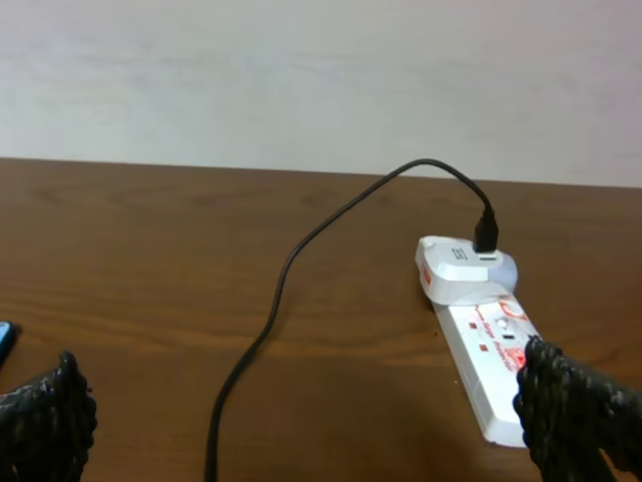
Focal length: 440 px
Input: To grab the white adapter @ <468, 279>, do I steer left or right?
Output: Right, no doubt.
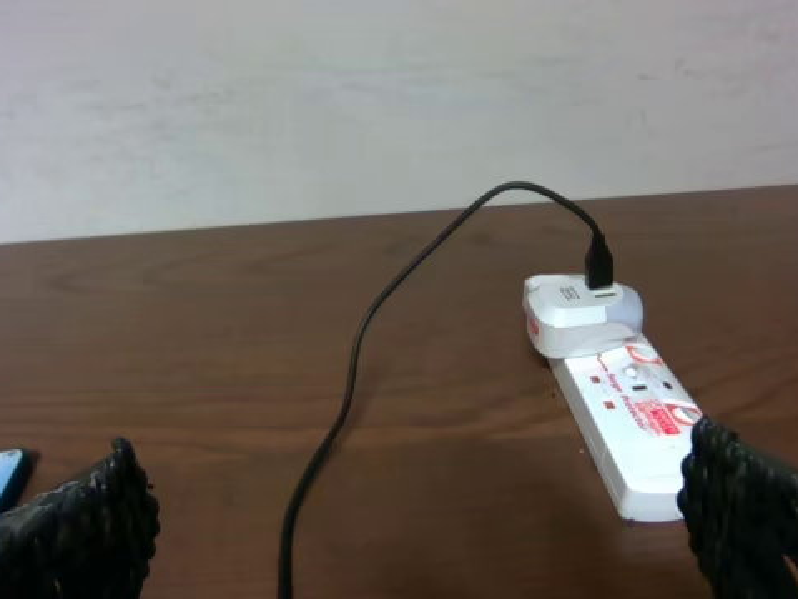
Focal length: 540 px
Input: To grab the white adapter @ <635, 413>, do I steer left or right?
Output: Right, no doubt.
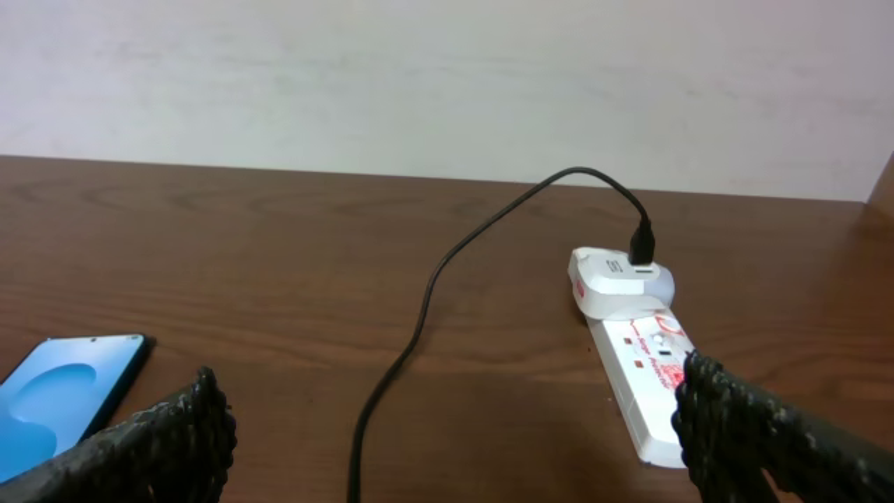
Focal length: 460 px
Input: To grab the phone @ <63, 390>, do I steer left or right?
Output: Left, no doubt.
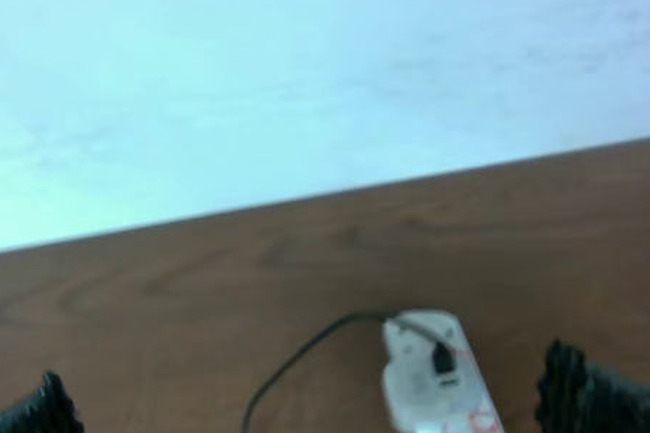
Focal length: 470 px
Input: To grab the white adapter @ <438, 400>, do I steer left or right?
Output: Right, no doubt.
